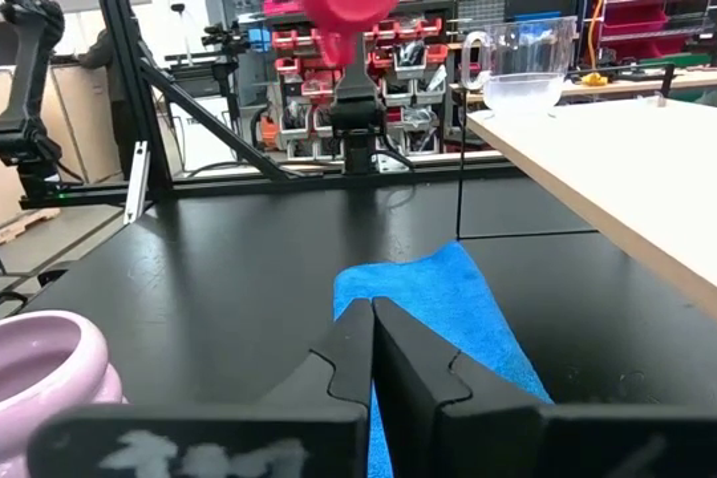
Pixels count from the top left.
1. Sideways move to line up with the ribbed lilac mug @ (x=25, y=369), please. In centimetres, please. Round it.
Left: 18 cm
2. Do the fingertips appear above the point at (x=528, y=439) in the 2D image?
Yes
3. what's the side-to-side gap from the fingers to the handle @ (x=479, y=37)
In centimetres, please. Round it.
Right: 12 cm
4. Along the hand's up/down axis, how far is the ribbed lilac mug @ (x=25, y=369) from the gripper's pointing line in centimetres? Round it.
Down: 10 cm
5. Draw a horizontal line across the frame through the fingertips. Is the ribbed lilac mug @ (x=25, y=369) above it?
No
